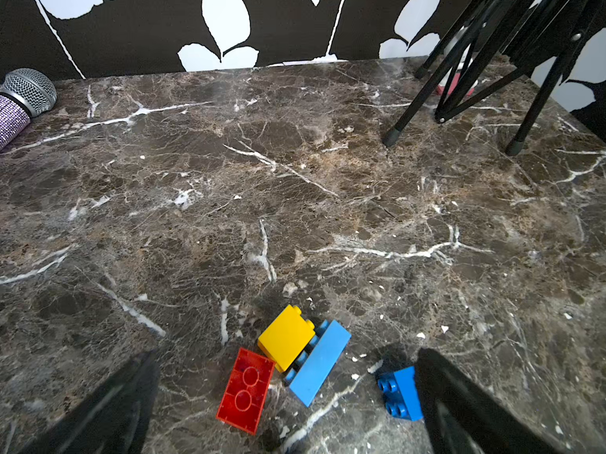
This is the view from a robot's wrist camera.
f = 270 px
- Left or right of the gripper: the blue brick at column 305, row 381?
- right
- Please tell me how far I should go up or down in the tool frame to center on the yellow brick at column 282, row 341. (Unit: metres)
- down by 0.102 m
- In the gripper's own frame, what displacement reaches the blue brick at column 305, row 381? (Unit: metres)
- right by 0.019 m, down by 0.117 m and forward by 0.066 m
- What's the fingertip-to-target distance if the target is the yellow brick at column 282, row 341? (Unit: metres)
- around 0.135 m
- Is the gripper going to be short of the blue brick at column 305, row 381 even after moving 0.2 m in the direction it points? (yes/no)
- no
